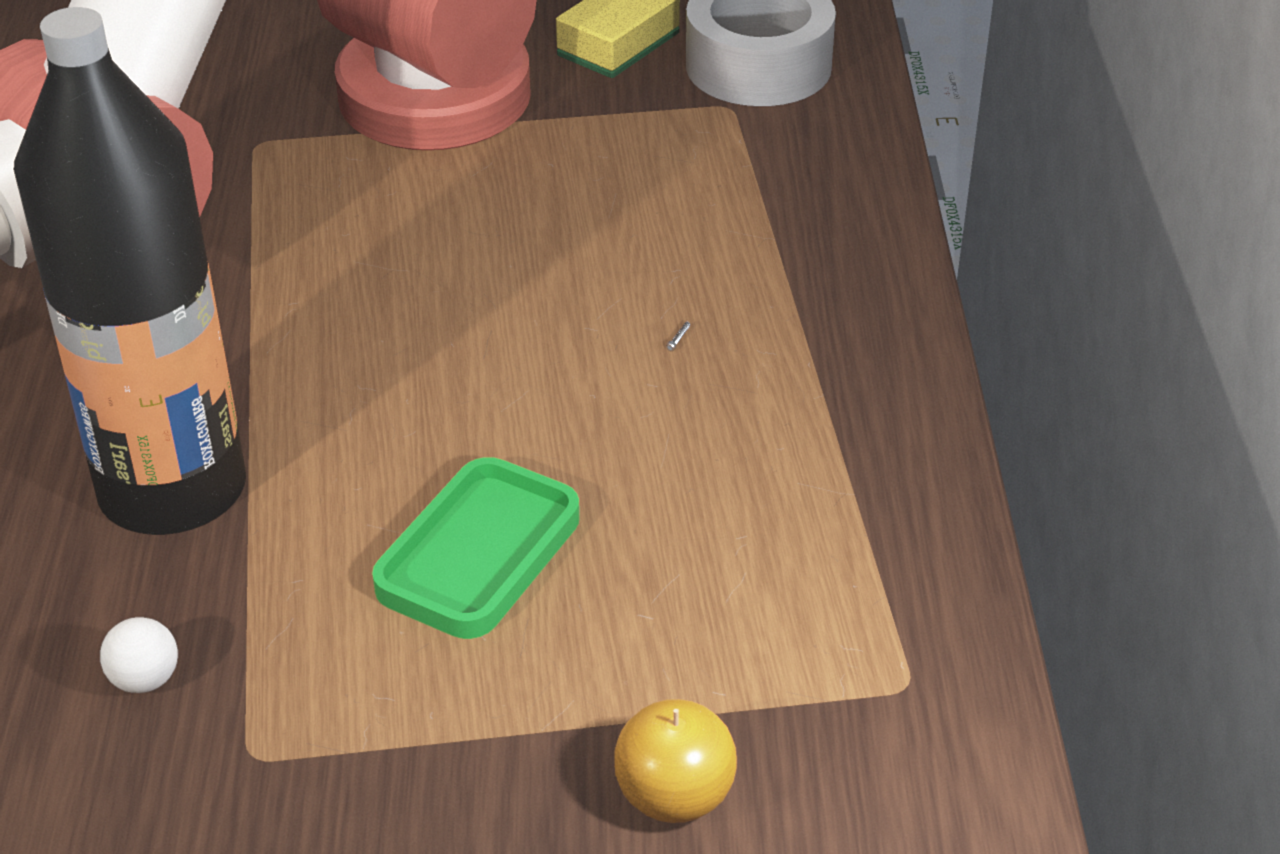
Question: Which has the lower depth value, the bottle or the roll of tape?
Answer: the bottle

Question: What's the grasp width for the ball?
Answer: roughly 3.9 cm

